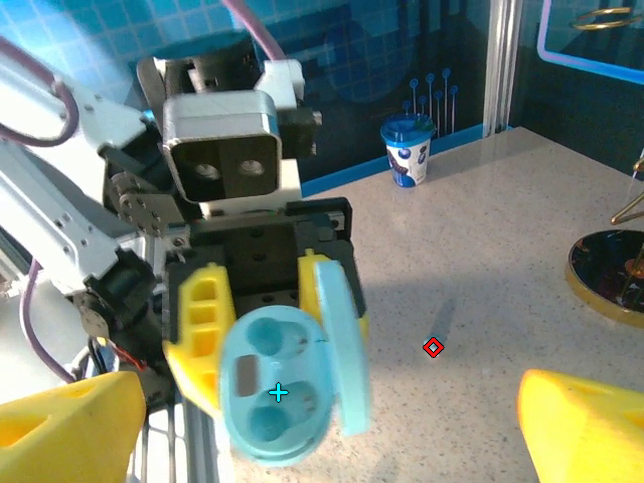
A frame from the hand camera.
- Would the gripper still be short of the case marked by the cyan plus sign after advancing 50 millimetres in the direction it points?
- no
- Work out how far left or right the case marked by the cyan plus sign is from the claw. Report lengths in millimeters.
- left 17 millimetres
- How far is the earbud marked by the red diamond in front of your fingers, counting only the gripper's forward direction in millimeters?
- approximately 281 millimetres
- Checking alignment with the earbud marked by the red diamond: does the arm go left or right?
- right
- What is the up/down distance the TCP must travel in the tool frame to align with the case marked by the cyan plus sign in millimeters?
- down 35 millimetres
